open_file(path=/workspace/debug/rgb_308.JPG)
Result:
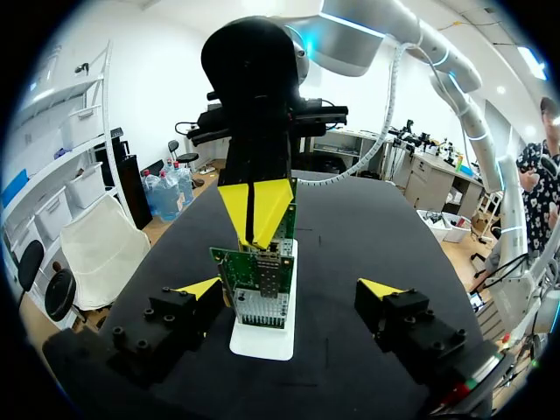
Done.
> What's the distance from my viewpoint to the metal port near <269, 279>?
approx. 13.5 cm
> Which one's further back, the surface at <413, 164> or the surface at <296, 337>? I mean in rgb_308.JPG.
the surface at <413, 164>
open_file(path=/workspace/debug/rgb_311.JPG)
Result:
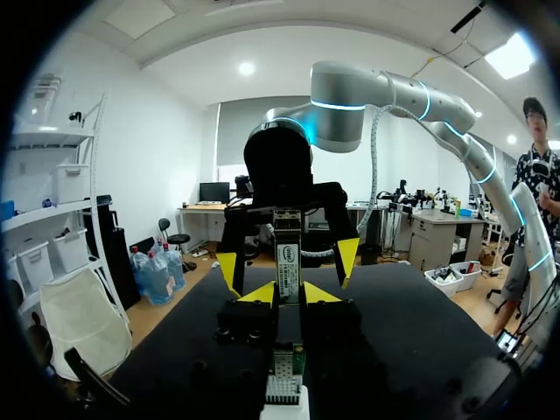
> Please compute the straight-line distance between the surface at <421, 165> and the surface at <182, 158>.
approx. 388.8 cm
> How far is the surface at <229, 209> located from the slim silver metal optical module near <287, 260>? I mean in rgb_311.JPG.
approx. 11.5 cm
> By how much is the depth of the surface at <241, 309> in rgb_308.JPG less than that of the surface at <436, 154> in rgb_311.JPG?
217.4 cm
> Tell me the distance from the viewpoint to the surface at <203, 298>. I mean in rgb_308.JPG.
approx. 7.5 cm
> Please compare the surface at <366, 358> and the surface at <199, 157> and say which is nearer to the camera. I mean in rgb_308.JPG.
the surface at <366, 358>
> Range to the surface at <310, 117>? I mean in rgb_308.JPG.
approx. 13.1 cm
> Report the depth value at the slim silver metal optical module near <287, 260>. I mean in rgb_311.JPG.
approx. 10.7 cm
